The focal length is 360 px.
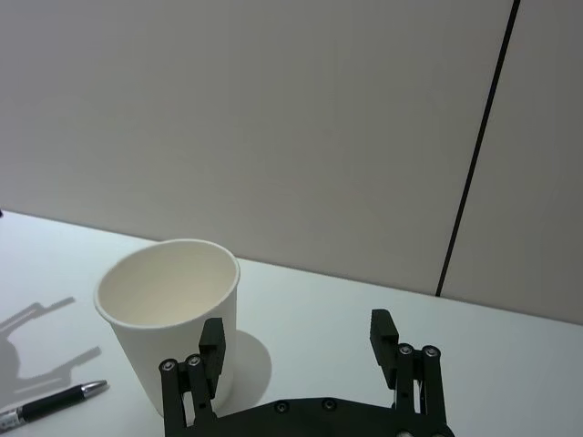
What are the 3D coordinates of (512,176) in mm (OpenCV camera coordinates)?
(183, -35, 291)

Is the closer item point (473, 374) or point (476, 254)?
point (473, 374)

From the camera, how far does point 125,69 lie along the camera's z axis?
1.205 ft

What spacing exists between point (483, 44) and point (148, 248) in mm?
279

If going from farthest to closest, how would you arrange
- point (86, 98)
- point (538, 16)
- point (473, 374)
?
point (86, 98), point (473, 374), point (538, 16)

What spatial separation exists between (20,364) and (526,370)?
0.430 metres

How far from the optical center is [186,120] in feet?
1.228

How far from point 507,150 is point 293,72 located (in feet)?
0.610

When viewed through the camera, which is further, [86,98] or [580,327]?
[86,98]

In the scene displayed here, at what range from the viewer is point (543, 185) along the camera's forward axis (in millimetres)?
286

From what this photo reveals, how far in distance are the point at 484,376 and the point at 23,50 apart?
22.32 inches

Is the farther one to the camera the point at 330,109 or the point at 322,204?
the point at 322,204

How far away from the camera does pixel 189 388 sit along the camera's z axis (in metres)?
0.138

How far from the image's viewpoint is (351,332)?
1.087 ft

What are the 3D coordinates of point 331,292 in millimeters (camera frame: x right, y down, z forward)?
(45, 77, 375)

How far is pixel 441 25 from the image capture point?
254 millimetres

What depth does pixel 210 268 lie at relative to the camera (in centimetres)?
26.8

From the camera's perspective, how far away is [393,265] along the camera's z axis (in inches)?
14.88

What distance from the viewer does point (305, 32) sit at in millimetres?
288

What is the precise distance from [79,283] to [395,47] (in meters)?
0.393

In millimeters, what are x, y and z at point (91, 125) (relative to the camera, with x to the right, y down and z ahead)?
(-234, -112, 424)

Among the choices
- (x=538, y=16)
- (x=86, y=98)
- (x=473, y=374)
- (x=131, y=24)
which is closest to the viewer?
(x=538, y=16)

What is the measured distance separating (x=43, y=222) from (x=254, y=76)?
391 mm
